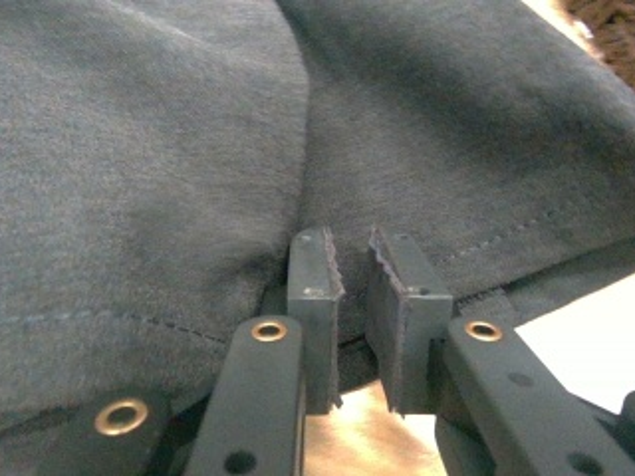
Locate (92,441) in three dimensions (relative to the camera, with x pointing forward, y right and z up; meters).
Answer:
(0.052, -0.028, -0.025)

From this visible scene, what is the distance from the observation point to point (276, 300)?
0.282ft

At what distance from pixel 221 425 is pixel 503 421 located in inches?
1.35

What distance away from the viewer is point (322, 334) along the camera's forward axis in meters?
0.08

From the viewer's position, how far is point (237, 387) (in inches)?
2.30

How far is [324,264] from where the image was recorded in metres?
0.09

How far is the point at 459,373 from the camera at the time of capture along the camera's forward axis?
0.216 ft

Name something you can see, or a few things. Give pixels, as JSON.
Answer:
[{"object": "stitched hem", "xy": [350, 298]}]

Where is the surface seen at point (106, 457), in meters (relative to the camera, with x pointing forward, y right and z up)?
(0.050, -0.025, -0.026)

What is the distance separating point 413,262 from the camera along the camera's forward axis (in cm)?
8.7

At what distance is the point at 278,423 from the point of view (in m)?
0.05

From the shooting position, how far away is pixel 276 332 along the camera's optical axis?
73mm
